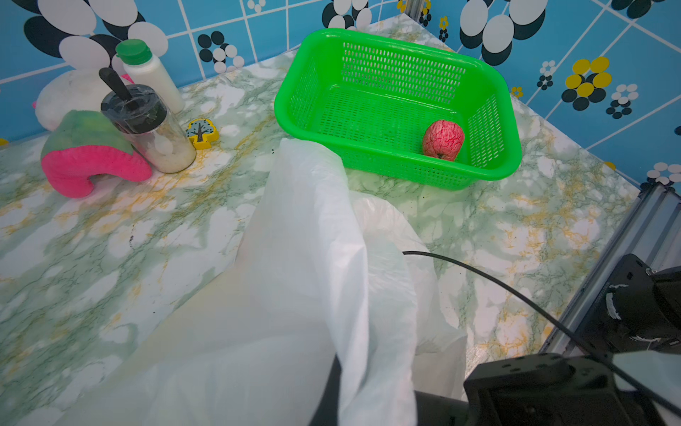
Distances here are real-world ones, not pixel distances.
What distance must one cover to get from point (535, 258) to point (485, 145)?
0.630ft

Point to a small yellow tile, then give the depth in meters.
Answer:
(201, 134), 0.411 meters

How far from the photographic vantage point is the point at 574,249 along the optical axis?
0.40 m

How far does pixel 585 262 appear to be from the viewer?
39.1 cm

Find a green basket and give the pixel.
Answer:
(404, 41)

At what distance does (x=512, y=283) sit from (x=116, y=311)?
54.0 centimetres

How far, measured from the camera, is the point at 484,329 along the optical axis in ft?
1.08

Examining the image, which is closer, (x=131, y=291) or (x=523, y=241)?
(x=131, y=291)

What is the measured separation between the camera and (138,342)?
0.28 meters

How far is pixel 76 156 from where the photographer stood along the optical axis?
31.1cm

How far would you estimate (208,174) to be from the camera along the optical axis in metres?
0.40

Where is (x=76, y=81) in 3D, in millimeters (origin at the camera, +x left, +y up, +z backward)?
(406, 162, -350)

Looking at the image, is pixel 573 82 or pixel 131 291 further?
pixel 573 82

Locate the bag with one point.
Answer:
(302, 258)

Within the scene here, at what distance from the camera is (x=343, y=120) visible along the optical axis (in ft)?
1.57

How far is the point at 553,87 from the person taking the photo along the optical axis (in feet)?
1.84

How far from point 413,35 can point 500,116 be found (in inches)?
15.82

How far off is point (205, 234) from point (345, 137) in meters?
0.28

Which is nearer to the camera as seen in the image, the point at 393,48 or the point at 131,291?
the point at 131,291

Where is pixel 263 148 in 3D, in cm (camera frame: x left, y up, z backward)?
(16.1, 8.8, -43.2)

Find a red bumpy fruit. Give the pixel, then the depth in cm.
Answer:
[444,139], 40.6 cm
